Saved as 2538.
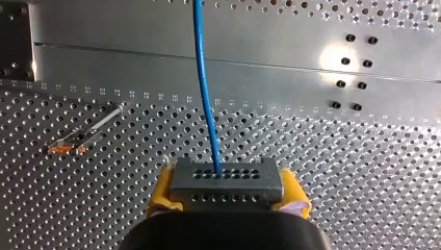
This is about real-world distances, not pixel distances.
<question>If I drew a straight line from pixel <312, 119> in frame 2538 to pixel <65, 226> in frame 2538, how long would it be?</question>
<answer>~41.5 cm</answer>
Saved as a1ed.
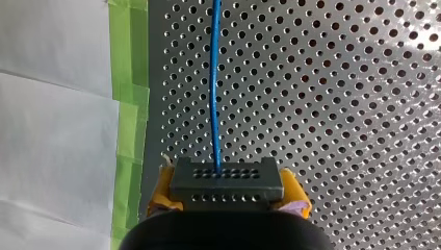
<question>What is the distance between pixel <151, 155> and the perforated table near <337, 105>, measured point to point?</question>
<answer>~25.5 cm</answer>
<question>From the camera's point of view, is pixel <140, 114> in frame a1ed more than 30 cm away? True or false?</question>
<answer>true</answer>
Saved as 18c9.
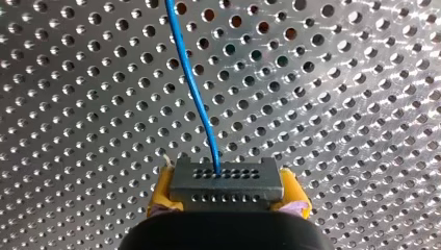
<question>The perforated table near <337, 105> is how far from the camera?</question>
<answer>~24.7 cm</answer>
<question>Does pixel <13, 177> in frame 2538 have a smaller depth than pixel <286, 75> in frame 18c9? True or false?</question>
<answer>false</answer>
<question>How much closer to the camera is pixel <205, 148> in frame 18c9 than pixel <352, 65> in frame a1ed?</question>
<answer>7.8 cm</answer>
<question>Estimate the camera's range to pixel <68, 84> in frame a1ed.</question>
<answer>~43.1 cm</answer>
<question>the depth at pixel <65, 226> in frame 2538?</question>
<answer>~49.9 cm</answer>
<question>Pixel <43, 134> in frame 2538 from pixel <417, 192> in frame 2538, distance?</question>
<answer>~56.7 cm</answer>
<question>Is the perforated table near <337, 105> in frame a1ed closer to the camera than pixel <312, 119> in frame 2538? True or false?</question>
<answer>true</answer>
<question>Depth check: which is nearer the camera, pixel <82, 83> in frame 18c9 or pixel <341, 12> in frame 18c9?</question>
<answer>pixel <341, 12> in frame 18c9</answer>
